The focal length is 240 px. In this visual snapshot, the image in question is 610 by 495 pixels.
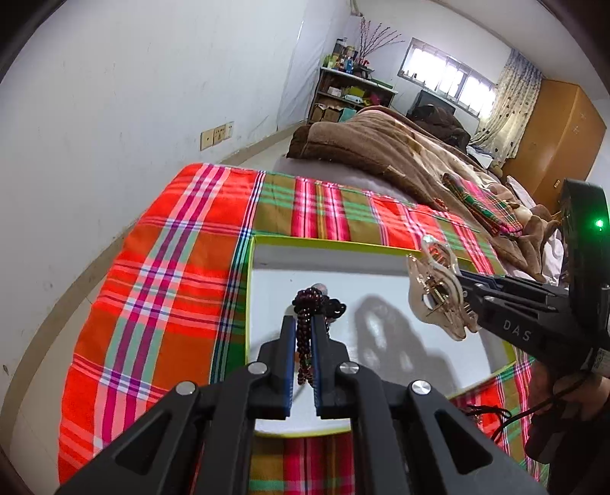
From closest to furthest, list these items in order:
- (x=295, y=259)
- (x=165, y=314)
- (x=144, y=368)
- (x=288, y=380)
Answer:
(x=288, y=380) → (x=144, y=368) → (x=165, y=314) → (x=295, y=259)

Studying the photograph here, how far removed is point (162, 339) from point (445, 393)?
0.244m

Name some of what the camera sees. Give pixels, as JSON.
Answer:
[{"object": "dark beaded bracelet", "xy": [305, 343]}]

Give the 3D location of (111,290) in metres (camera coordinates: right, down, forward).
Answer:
(-0.164, 0.025, 0.152)

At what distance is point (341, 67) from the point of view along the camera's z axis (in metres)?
1.597

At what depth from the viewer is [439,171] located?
73.6 centimetres

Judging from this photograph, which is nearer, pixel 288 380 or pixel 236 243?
pixel 288 380

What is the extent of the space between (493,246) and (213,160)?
1.205 metres

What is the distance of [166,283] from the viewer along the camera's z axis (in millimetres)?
174

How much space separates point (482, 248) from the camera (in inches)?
13.79

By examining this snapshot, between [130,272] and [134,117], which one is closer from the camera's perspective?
[130,272]

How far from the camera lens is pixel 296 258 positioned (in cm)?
21.4

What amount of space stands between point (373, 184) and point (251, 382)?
1.370ft

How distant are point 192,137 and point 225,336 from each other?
3.165ft

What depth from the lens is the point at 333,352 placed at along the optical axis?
0.296ft

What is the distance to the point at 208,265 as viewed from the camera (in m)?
0.196

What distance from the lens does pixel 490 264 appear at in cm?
32.5

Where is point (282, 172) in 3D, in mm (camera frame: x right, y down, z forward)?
(-36, -171, 425)
